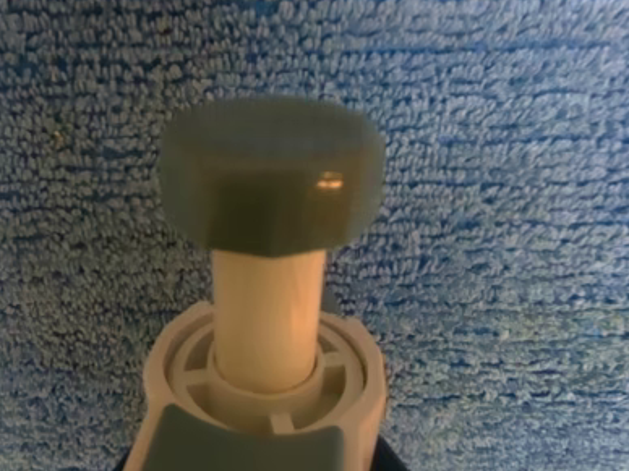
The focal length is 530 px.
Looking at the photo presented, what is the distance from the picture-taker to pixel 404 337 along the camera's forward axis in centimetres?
10.7

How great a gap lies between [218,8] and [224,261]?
1.61 inches

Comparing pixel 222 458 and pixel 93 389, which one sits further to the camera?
pixel 93 389

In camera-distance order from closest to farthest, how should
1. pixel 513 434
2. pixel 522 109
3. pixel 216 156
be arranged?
pixel 216 156
pixel 522 109
pixel 513 434

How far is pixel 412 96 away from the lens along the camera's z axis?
0.090 m

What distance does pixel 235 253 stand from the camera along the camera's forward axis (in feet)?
0.222

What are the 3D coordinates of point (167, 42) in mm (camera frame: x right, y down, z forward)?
(-24, -31, 83)

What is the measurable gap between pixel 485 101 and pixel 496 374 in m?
0.055

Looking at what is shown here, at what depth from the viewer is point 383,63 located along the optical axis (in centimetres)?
8.8

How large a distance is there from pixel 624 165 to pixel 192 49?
0.076m

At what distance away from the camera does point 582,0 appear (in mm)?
87

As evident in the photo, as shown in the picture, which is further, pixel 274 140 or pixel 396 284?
pixel 396 284

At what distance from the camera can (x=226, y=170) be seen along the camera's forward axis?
6.6 cm

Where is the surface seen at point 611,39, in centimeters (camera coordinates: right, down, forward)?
(4.6, -3.1, 9.0)

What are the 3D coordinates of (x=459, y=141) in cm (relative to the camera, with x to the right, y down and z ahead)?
(2.4, -1.6, 9.4)

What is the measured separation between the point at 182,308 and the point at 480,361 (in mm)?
61

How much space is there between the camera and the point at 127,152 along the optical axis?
0.089m

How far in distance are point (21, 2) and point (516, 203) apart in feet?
0.295

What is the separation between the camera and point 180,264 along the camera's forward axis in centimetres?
9.7

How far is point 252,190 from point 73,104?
0.042m

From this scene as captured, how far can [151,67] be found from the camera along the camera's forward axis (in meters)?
0.084

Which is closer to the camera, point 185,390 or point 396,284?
point 185,390

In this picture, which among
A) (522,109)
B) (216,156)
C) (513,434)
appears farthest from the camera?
(513,434)
